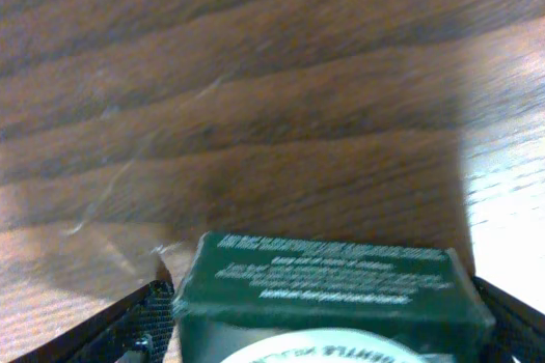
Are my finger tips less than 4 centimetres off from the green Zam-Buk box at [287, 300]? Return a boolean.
true

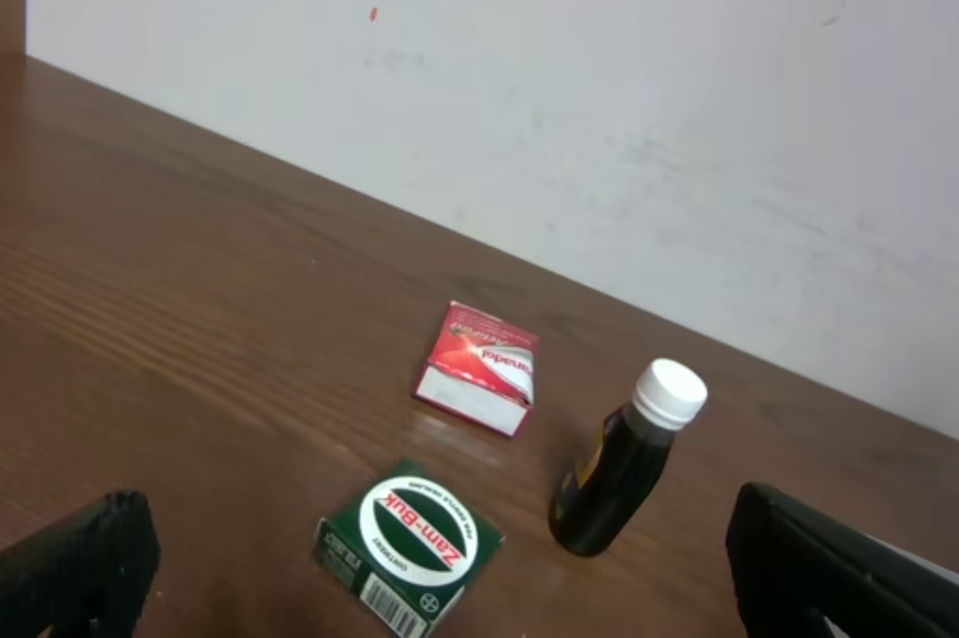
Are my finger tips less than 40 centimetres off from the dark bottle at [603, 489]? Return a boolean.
true

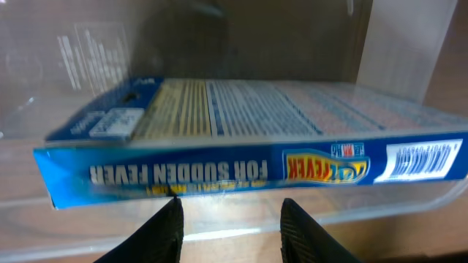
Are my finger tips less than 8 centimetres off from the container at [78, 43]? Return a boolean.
false

